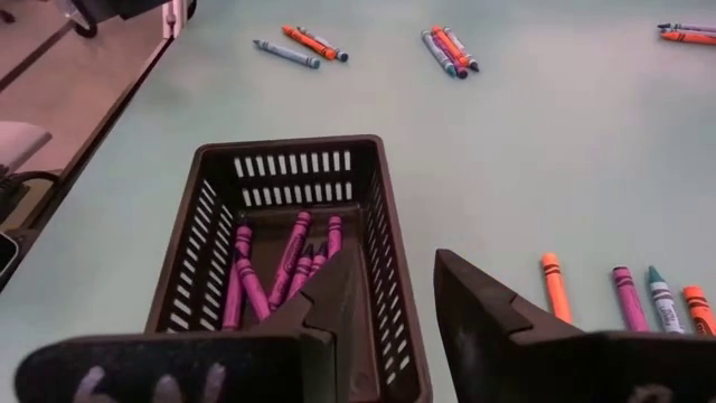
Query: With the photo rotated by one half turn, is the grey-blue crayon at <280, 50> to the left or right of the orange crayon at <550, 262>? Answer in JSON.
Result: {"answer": "right"}
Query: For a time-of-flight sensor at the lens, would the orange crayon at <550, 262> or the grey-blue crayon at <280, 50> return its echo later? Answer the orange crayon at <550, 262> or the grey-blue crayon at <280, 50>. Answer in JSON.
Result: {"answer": "the grey-blue crayon"}
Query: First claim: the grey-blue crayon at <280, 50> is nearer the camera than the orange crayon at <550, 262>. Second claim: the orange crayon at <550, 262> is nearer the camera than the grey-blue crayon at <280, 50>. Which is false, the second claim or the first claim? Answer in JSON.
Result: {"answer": "the first claim"}
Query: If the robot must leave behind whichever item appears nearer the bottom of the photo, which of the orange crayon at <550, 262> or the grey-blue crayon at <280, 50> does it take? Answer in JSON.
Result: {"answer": "the grey-blue crayon"}
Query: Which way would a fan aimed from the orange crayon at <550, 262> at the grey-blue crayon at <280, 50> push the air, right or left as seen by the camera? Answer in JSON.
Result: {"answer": "left"}
